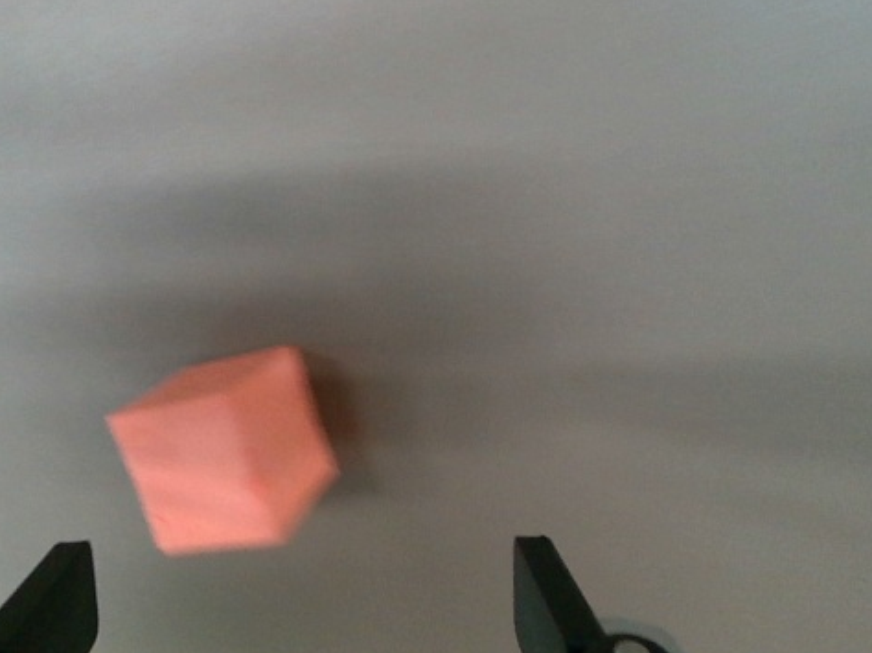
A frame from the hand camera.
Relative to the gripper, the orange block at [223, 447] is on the left.
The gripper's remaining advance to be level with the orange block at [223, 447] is 9 centimeters.
